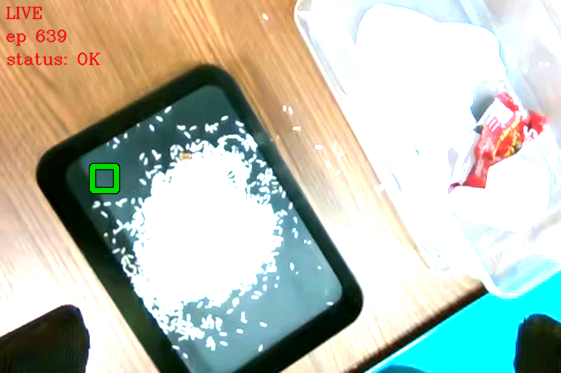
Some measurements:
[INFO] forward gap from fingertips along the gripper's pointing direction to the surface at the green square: 0.296 m
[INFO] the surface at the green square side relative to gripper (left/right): left
